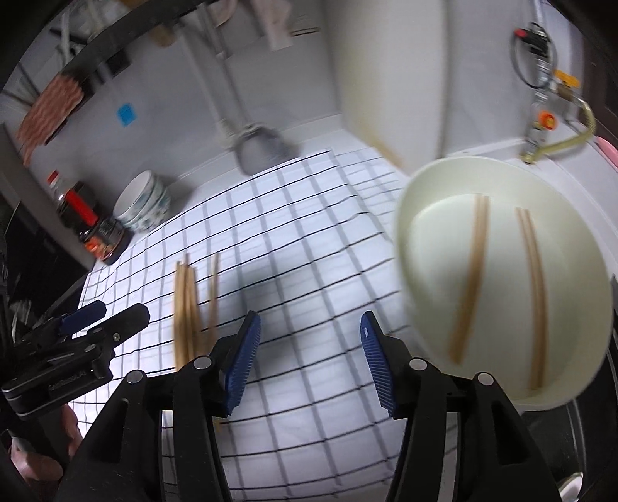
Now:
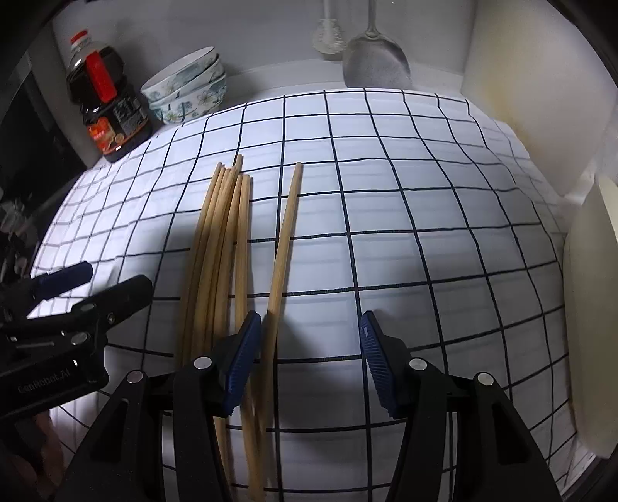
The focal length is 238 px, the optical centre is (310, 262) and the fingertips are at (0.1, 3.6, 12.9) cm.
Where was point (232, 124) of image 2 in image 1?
[178, 230]
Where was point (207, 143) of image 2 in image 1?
[168, 247]
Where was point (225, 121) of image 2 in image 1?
[174, 229]
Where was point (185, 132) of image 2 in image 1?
[152, 240]
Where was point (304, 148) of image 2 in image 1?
[220, 239]
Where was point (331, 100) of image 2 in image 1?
[232, 195]
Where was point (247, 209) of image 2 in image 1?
[195, 287]
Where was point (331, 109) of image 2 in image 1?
[233, 202]
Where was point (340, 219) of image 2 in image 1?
[238, 282]
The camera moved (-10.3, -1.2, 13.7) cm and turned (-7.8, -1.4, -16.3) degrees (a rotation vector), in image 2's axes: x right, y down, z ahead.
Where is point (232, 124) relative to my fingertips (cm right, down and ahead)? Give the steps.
Same point in image 1: (178, 230)
Lens distortion: too large to triangulate
Depth by eye ≈ 22.5 cm
Right of the camera ≈ -8.7 cm
Down from the camera ≈ -15.7 cm
Offset = (right, down, depth) - fingertips = (-8.7, -15.7, 22.5) - (0.1, 3.6, 12.9) = (-8.8, -19.3, 9.6) cm
If I closed now, would that point be between the fingertips? no
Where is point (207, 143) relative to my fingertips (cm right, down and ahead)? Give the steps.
Same point in image 1: (168, 247)
Lens distortion: too large to triangulate
Depth by eye ≈ 22.2 cm
Right of the camera ≈ -11.3 cm
Down from the camera ≈ -13.3 cm
Offset = (right, down, depth) - fingertips = (-11.3, -13.3, 22.2) - (0.1, 3.6, 12.9) = (-11.4, -16.9, 9.3) cm
If I closed now, would that point be between the fingertips? no
